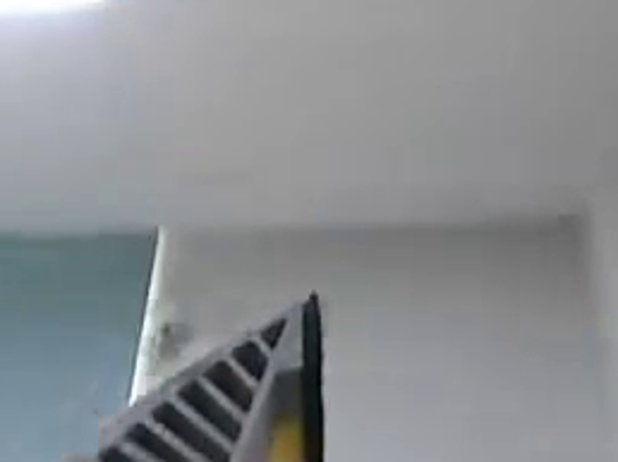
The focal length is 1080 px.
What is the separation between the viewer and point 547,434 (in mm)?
1513

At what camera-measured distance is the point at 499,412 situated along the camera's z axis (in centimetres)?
153.8

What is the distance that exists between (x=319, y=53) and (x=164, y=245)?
0.514 meters

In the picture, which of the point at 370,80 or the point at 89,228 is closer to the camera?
the point at 370,80

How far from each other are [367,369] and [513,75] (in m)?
0.489

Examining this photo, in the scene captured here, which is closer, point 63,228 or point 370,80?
point 370,80

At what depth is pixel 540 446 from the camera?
1.508m

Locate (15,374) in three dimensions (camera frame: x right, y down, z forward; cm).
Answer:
(-43.8, 21.3, 170.1)

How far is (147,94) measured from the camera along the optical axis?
4.824 feet

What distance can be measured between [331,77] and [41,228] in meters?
0.580

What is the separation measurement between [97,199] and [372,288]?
0.437 m

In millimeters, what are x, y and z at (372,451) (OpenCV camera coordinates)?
(90, 307, 1542)

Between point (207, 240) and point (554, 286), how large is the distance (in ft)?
1.819

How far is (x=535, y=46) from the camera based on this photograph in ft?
4.467

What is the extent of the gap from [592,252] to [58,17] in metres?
0.826

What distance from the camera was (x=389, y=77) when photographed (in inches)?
55.75

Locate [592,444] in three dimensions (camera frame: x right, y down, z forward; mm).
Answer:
(393, 295, 1497)

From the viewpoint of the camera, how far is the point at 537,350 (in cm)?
157.3

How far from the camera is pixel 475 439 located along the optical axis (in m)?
1.525

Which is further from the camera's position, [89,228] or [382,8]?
[89,228]

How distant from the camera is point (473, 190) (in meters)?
1.610
